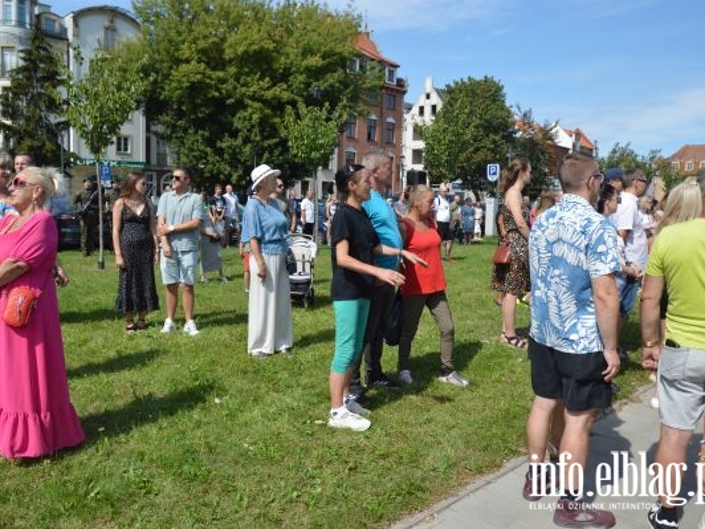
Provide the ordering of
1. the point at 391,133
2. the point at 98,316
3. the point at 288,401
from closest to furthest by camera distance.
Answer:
1. the point at 288,401
2. the point at 98,316
3. the point at 391,133

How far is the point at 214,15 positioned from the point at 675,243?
3449cm

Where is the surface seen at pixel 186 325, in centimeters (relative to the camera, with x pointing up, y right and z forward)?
(-77, -209, 767)

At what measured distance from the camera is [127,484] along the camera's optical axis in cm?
376

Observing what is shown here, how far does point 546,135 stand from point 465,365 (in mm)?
45455

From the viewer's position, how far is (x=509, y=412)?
515 centimetres

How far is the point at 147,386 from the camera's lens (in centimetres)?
562

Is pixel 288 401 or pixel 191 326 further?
pixel 191 326

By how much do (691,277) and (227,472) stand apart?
3.00m

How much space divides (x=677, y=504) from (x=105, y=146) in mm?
13393

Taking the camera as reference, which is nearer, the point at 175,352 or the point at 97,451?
the point at 97,451

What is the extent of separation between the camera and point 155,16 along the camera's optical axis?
34312mm

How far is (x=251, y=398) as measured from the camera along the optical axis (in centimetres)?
537

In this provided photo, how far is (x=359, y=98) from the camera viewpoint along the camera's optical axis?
1529 inches

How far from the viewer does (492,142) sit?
2032 inches

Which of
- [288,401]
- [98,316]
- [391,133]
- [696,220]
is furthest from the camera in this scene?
[391,133]

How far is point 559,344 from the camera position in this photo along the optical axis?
3.49m

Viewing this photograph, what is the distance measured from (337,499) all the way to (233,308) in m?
6.01

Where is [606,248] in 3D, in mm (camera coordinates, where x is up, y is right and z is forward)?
(85, 1360, 3307)

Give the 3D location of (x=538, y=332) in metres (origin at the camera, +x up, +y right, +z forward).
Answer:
(-0.40, 1.11, 3.66)

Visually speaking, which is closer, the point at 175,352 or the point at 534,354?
the point at 534,354

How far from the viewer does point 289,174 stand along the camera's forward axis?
3560 centimetres

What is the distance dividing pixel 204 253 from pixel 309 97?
999 inches
